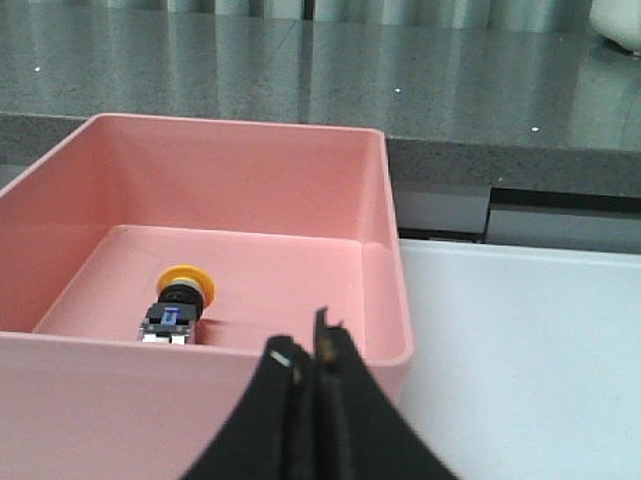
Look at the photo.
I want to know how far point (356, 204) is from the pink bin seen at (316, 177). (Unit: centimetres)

4.2 centimetres.

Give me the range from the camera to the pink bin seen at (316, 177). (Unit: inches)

22.5 inches.

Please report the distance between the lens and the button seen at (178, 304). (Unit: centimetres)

41.7 centimetres.

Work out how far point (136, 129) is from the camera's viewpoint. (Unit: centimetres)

55.6 centimetres.

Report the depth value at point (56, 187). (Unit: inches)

18.8 inches.

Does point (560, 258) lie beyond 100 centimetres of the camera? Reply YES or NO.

NO.

